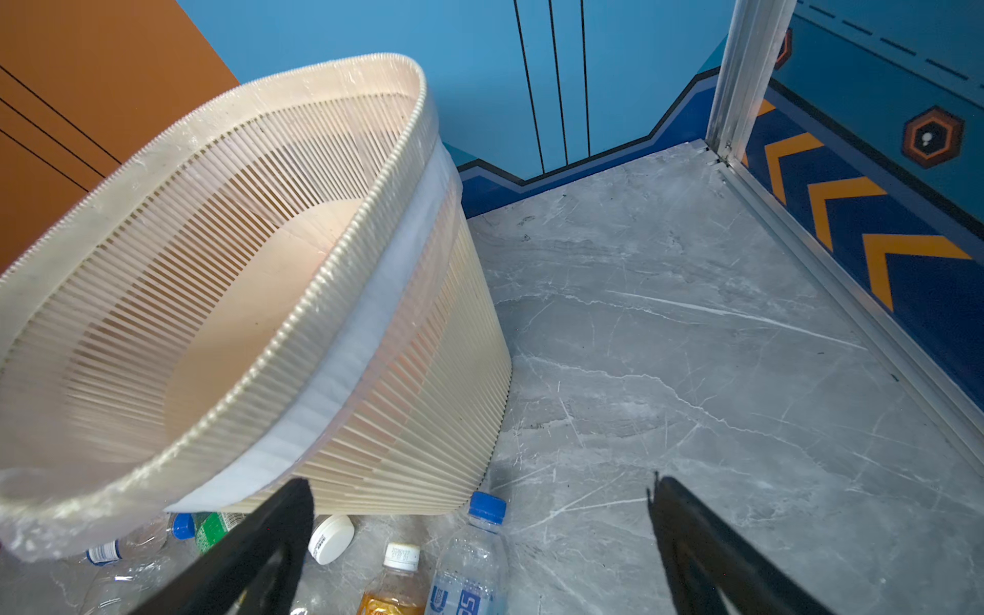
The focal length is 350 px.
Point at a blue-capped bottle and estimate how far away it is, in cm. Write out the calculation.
Position in the image: (473, 569)
Endpoints: (442, 552), (505, 557)
Size in pixels = √((505 − 442)² + (557 − 552)²) = 63 px
Real size ≈ 5.3 cm
Distance from the camera = focal length × real size ÷ size in pixels = 350 × 5.3 ÷ 63 = 29.4 cm
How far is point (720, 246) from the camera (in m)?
0.409
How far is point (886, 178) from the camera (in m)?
0.334
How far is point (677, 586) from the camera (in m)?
0.083
